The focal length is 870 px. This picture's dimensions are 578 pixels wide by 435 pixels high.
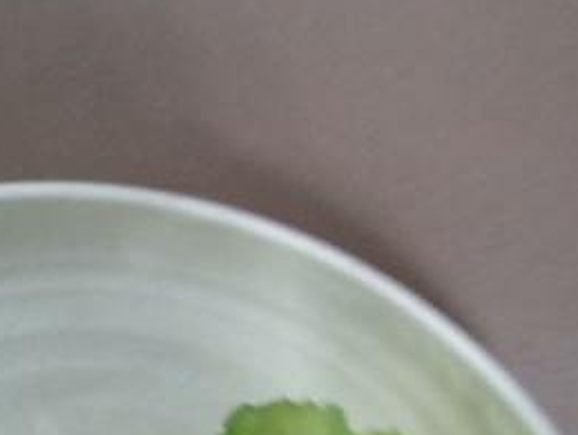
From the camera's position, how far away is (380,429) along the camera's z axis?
0.168 metres

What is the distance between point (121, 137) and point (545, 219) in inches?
3.46

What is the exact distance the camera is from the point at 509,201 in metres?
0.180

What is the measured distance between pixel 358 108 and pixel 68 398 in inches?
3.31

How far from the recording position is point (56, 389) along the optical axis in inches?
6.90

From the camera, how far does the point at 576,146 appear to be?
0.179 m

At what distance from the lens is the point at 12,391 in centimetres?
17.5

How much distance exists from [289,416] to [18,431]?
0.059m

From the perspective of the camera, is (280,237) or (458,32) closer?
(280,237)

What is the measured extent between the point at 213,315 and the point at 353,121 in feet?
0.158

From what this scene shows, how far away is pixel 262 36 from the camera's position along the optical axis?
179mm

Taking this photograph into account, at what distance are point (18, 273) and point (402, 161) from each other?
79mm

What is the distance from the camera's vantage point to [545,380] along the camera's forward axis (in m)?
0.181

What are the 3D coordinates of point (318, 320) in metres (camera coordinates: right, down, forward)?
(0.005, 0.020, 0.163)

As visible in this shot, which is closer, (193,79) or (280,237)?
(280,237)

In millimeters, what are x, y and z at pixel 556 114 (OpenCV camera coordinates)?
(53, -20, 179)

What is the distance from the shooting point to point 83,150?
181 millimetres

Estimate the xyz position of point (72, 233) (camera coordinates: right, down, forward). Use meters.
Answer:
(-0.039, 0.003, 0.157)

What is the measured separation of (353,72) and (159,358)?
6.9cm

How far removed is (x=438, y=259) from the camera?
0.592 ft

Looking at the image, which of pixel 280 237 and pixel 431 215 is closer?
pixel 280 237
